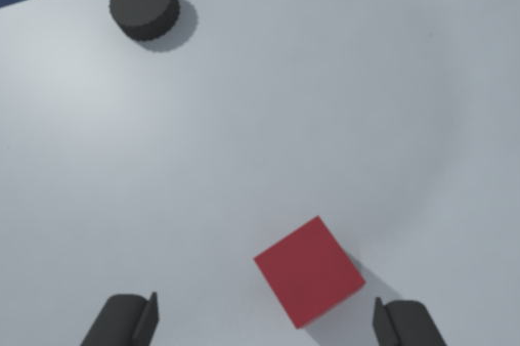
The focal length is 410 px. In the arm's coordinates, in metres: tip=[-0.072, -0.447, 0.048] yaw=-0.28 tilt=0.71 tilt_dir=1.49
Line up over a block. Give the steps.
Block: at (309, 272)
Going straight down, the gripper lands at: (292, 313)
Error right in the image ≈ 0.008 m
Error up in the image ≈ 0.019 m
Image right, in the arm's axes = (cos(yaw), sin(yaw)) = (cos(-0.28), sin(-0.28)) = (0.961, -0.276)
Image up, in the arm's axes = (-sin(yaw), cos(yaw)) = (0.276, 0.961)
Move = error right × image right + error up × image up = 0.008 × (0.961, -0.276) + 0.019 × (0.276, 0.961) = (0.013, 0.016) m
Goal = tip + move = (-0.072, -0.447) + (0.013, 0.016) = (-0.059, -0.431) m
Length of the move = √(0.013² + 0.016²) = 0.021 m
Lined up before the move (within 0.02 m)? 0.021 ≥ 0.02, so no
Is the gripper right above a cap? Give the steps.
Cap: at (144, 6)
Going straight down, the gripper lands at: (292, 313)
Error right in the image ≈ -0.106 m
Error up in the image ≈ 0.206 m
Image right, in the arm's axes = (cos(yaw), sin(yaw)) = (cos(-0.28), sin(-0.28)) = (0.961, -0.276)
Image up, in the arm's axes = (-sin(yaw), cos(yaw)) = (0.276, 0.961)
Move = error right × image right + error up × image up = -0.106 × (0.961, -0.276) + 0.206 × (0.276, 0.961) = (-0.045, 0.227) m
Goal = tip + move = (-0.072, -0.447) + (-0.045, 0.227) = (-0.117, -0.220) m
Length of the move = √((-0.045)² + 0.227²) = 0.231 m
Lined up (within 0.02 m)? 0.231 ≥ 0.02, so no
